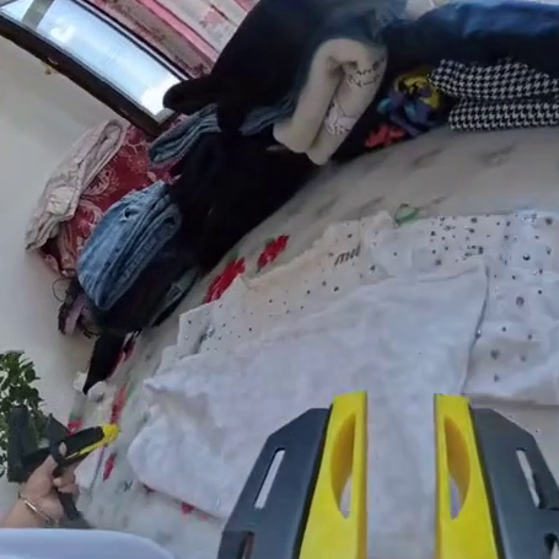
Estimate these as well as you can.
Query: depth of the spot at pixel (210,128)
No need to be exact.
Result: 76 cm
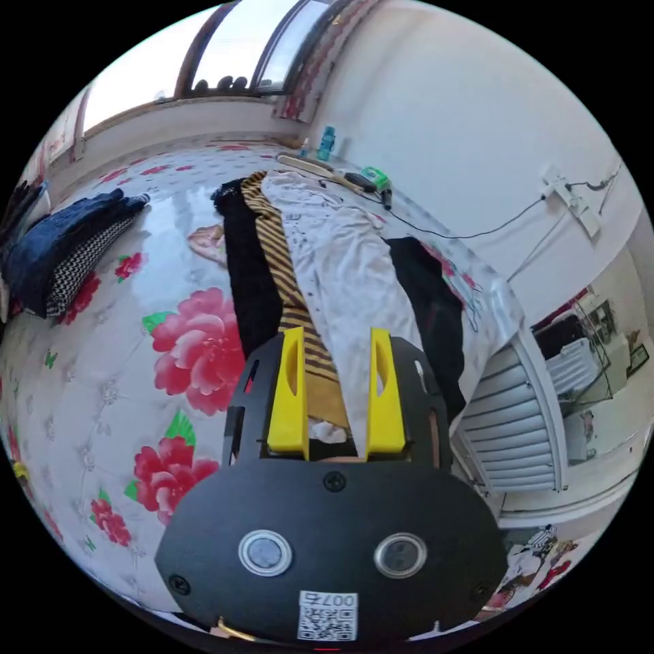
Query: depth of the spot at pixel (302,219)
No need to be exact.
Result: 27 cm
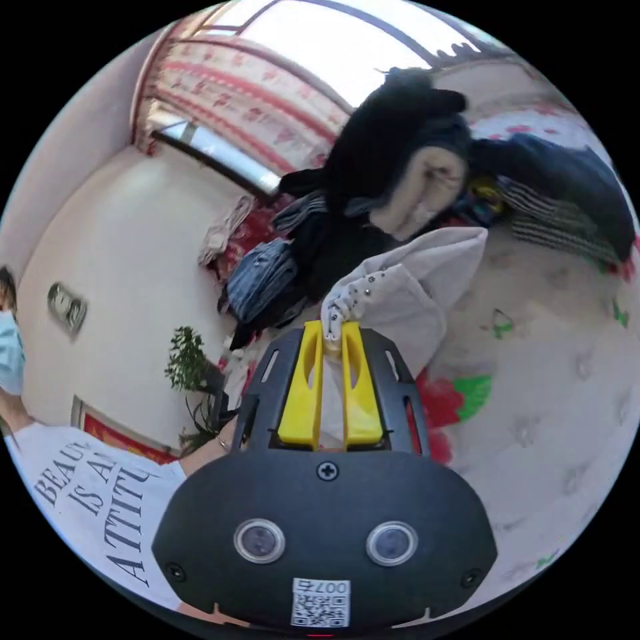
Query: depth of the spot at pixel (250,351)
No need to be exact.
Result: 103 cm
